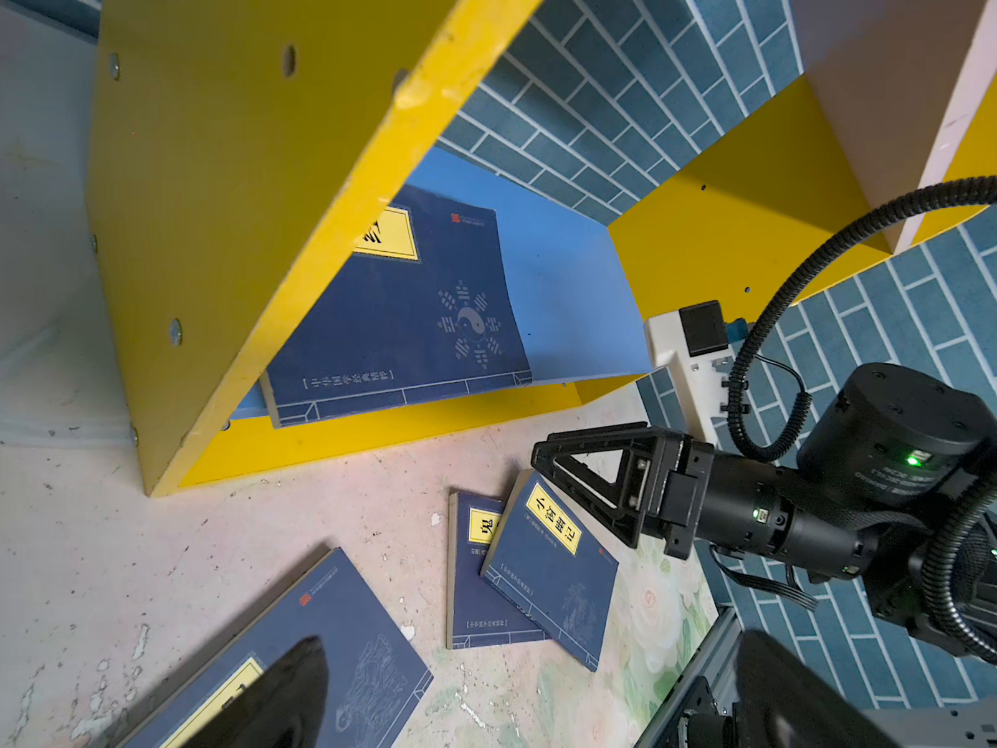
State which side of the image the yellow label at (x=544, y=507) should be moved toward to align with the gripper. left
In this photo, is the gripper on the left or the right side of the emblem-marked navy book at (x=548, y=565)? left
